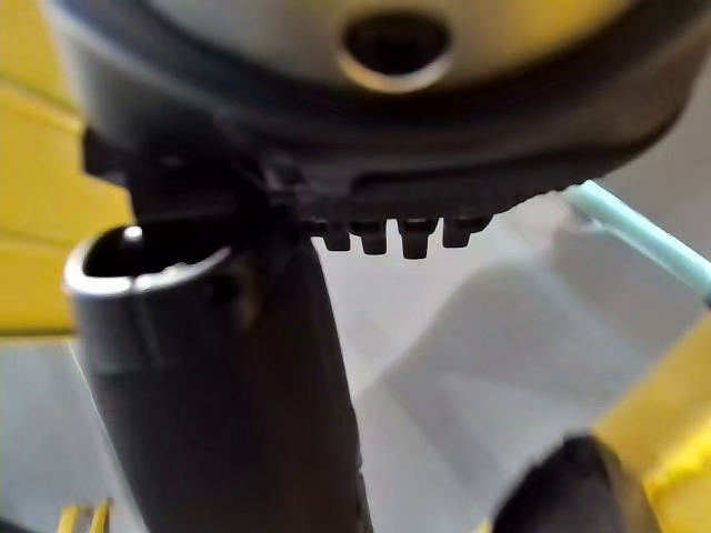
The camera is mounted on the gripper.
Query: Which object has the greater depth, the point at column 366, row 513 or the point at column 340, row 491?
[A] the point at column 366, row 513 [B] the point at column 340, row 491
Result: A
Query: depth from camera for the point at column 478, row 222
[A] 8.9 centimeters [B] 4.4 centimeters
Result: A
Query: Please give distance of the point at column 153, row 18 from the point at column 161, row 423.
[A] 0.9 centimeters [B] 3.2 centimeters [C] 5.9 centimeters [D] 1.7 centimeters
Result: C
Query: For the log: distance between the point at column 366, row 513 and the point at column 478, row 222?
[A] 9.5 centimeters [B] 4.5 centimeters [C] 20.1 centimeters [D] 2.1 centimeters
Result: A
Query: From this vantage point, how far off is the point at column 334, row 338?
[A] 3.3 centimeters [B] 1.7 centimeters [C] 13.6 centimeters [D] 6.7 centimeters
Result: D
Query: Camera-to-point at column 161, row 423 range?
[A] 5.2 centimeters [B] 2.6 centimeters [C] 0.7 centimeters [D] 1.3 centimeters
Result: A
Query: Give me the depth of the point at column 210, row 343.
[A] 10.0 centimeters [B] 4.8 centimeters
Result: B
